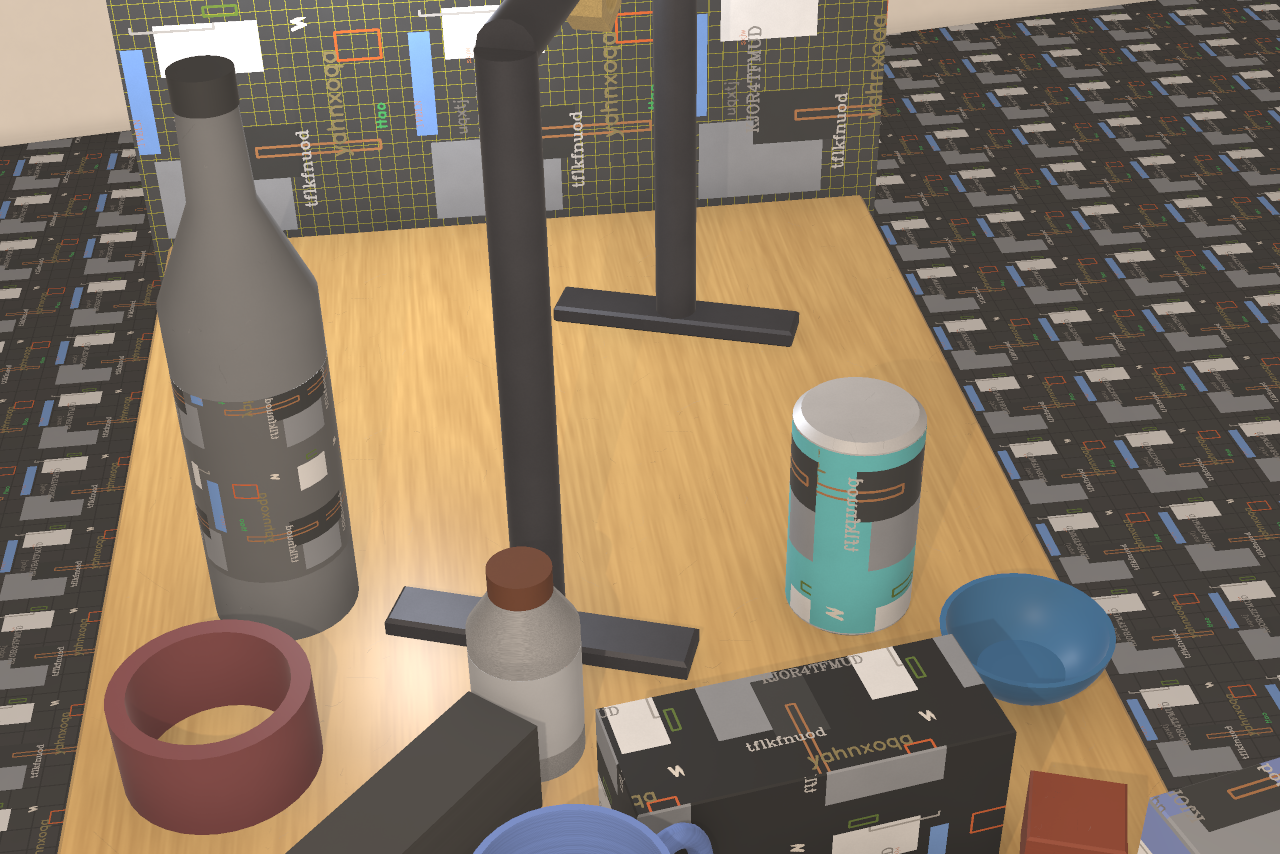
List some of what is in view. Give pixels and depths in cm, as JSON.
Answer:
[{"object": "can", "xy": [854, 504], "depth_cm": 85.6}]

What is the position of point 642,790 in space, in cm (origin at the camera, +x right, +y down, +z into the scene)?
(0.1, 14.5, 70.0)

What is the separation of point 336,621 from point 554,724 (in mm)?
168

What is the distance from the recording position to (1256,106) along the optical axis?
11.863 ft

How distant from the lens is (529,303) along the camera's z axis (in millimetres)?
781

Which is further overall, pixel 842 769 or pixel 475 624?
pixel 475 624

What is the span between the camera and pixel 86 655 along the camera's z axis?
228.1 centimetres

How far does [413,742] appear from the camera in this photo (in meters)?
0.778

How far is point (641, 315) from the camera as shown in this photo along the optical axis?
1154 mm

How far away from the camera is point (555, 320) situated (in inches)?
46.19

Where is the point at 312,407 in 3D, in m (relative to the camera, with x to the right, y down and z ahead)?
(-0.159, -0.009, 0.850)

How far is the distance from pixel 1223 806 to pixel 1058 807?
21.1cm

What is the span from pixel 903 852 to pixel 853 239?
603mm

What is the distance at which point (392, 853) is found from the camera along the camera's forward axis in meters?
0.726

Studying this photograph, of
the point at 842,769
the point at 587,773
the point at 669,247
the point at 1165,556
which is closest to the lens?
the point at 842,769

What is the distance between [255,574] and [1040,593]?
39.9cm

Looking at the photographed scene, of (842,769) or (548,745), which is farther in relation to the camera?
(548,745)

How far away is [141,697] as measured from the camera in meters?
0.833
